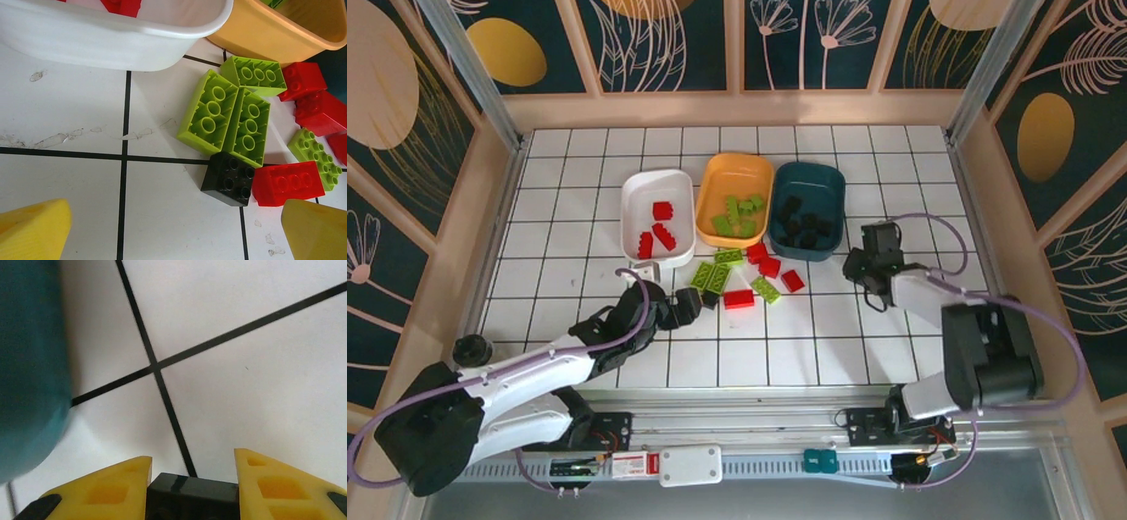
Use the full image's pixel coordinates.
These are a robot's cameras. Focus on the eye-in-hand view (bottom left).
end effector lateral offset to the teal tray at (16, 343) ... Left 0.064 meters.
the teal tray at (16, 343) along-axis offset from the gripper tips ... 0.020 meters.
the teal tray at (16, 343) vertical alignment error from the gripper's centerline, hand camera ... Up 0.040 meters.
